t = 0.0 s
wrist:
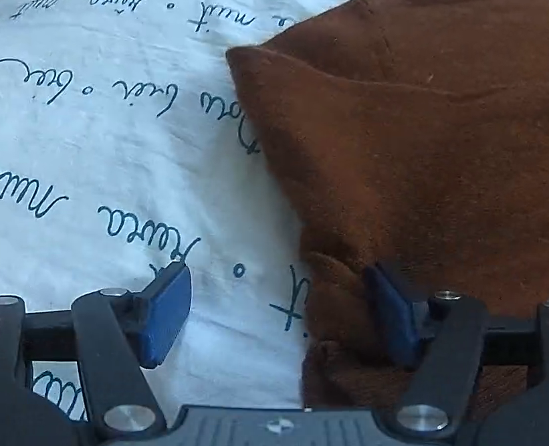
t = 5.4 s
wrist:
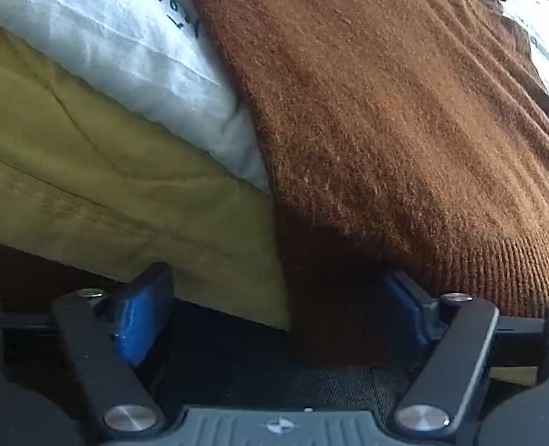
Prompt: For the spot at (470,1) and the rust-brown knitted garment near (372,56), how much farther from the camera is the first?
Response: ~19.1 cm

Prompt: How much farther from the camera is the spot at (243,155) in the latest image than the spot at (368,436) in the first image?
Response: 7.8 cm

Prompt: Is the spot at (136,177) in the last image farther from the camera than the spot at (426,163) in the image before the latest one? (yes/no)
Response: no

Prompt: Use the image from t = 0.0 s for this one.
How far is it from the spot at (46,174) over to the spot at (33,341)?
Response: ~12.0 cm

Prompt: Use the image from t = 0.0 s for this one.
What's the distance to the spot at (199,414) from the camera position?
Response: ~6.5 cm

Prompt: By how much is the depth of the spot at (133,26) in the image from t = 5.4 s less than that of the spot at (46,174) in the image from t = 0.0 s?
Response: 7.0 cm

